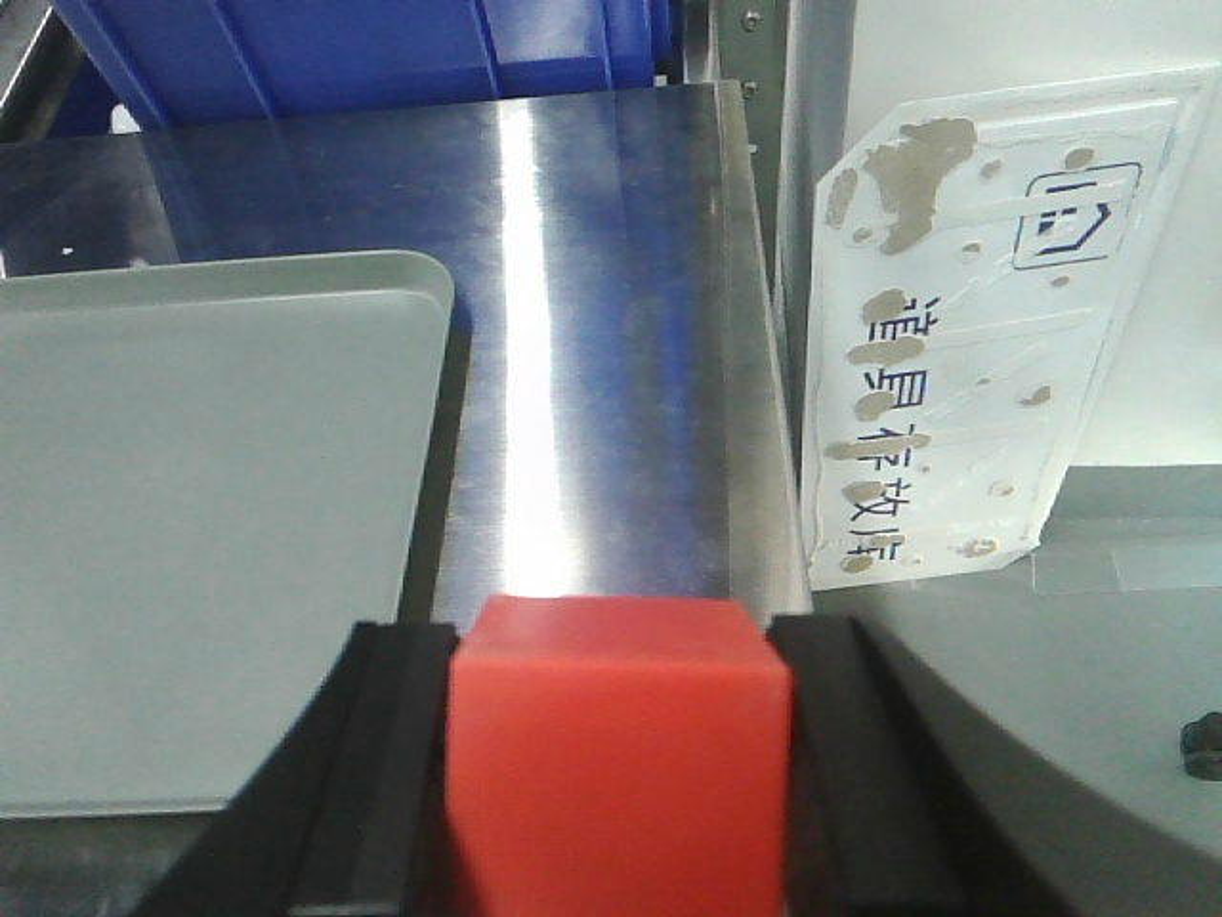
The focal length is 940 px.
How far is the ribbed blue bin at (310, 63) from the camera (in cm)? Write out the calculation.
True size ≈ 31.4 cm
Edge pixels: (96, 63), (653, 63)
Size in pixels = 653 - 96 = 557 px
Distance from the camera = focal length * true size / size in pixels = 940 * 31.4 / 557 = 53.0 cm
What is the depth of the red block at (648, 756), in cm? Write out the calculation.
True size ≈ 3.2 cm
Edge pixels: (447, 756), (787, 756)
Size in pixels = 787 - 447 = 340 px
Distance from the camera = focal length * true size / size in pixels = 940 * 3.2 / 340 = 8.8 cm
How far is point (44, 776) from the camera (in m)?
0.29
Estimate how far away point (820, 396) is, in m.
0.94
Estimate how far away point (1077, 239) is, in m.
0.82
